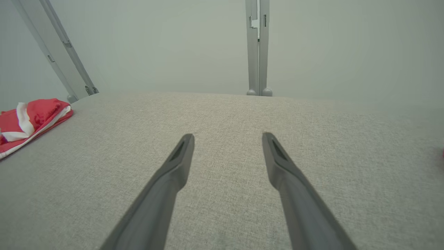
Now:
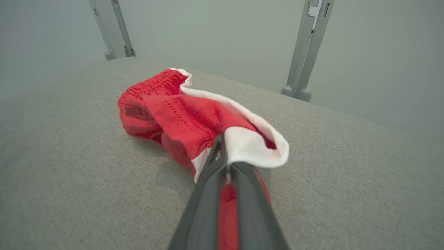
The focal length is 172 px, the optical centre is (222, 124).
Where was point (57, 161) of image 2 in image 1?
[55, 196]
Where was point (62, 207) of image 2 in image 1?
[75, 231]
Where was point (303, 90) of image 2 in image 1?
[264, 90]
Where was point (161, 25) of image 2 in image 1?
[122, 59]
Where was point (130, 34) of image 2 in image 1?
[90, 73]
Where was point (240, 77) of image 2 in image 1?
[208, 92]
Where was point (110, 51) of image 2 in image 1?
[72, 94]
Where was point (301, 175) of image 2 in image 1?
hidden
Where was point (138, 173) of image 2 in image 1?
[140, 182]
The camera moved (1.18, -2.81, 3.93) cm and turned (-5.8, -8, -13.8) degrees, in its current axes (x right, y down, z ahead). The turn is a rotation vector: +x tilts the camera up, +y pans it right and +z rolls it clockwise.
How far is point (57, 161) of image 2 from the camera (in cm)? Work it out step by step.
In image 1: (55, 196)
Lens distortion: too large to triangulate
Estimated depth ≈ 21.7 cm
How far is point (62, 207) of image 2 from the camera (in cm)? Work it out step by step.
In image 1: (75, 231)
Lens distortion: too large to triangulate
Estimated depth ≈ 17.2 cm
